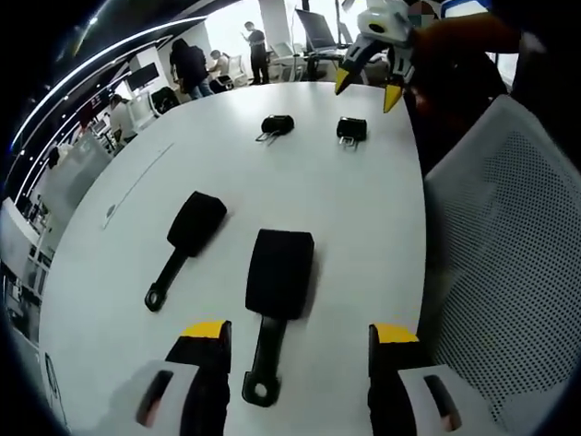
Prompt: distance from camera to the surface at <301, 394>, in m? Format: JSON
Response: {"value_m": 0.11}

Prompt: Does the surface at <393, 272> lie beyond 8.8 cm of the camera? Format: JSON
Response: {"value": true}

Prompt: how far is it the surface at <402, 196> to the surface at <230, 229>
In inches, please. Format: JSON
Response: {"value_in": 8}

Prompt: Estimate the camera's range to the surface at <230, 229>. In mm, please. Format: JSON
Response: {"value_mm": 216}

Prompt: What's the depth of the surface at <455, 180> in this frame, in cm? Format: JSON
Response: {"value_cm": 18}

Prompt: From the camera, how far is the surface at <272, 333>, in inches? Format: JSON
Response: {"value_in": 6}

